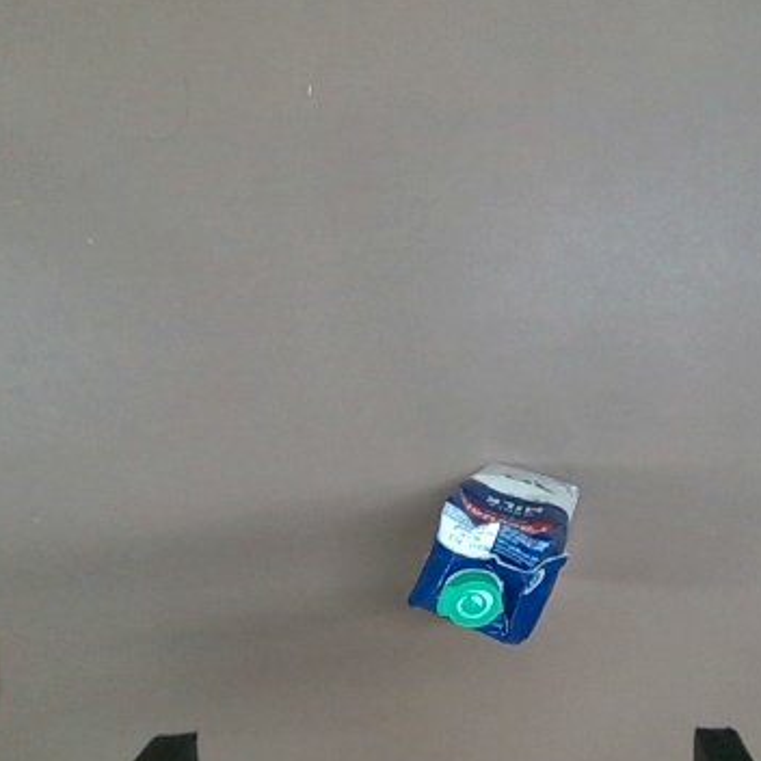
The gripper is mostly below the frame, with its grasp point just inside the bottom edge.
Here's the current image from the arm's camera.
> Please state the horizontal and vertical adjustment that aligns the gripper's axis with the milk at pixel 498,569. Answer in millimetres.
right 11 millimetres, then down 48 millimetres
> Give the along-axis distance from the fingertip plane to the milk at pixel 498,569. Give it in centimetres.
approximately 30.3 centimetres
